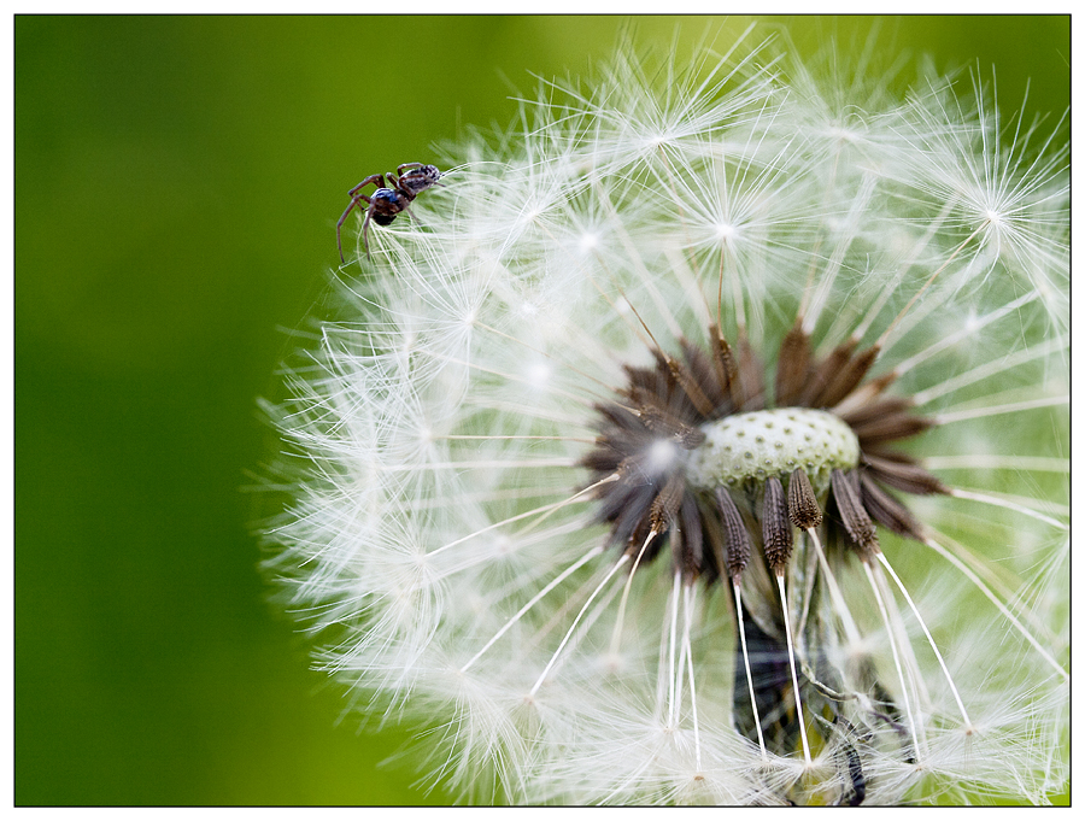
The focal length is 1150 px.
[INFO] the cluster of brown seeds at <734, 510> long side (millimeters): 17
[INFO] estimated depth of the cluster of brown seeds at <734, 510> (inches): 2
